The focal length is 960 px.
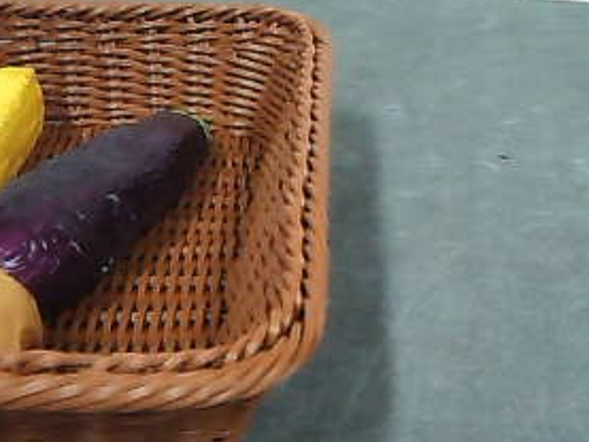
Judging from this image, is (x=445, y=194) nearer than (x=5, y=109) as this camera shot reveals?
No

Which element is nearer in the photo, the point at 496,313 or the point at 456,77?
the point at 496,313

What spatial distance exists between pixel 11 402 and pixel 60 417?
2.1 centimetres

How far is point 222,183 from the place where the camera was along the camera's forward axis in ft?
1.450

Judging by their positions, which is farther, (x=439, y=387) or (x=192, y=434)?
(x=439, y=387)

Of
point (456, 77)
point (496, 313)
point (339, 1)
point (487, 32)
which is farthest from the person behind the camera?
point (339, 1)

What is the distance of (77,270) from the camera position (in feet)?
1.080

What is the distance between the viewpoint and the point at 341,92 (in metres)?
0.554

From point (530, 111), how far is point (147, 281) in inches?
10.38

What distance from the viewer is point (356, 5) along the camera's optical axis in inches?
27.21

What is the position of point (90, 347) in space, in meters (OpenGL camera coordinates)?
(-0.069, -0.044, -0.338)

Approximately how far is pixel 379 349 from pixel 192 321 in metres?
0.068

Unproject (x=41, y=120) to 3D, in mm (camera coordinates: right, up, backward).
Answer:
(-108, 43, -441)

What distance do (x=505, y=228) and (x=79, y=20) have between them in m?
0.216

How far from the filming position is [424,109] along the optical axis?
1.761ft

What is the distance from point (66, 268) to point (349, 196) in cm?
15.8

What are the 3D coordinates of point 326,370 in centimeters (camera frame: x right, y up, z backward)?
(1.1, -5.3, -33.4)

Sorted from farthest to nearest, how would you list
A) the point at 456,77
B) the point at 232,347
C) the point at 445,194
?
the point at 456,77 → the point at 445,194 → the point at 232,347

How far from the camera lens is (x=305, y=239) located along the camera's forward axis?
11.35 inches

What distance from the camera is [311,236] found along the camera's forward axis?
285 millimetres

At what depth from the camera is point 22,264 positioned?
0.311 metres

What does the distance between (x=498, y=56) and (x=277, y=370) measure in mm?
417

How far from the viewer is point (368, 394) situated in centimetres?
32.3
